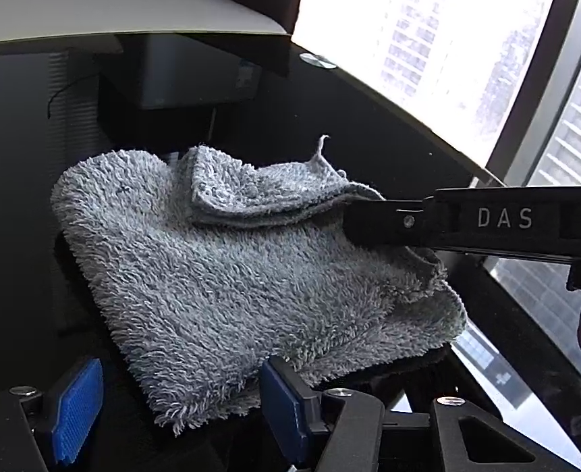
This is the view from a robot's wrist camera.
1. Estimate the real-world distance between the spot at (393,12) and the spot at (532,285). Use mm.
about 1202 mm
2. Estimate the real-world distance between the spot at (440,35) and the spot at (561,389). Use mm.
about 1170 mm
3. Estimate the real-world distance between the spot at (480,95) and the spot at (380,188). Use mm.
about 995 mm
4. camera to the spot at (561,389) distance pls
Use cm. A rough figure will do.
about 23 cm
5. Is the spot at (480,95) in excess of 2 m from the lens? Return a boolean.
false
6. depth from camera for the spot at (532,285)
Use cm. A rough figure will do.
about 29 cm
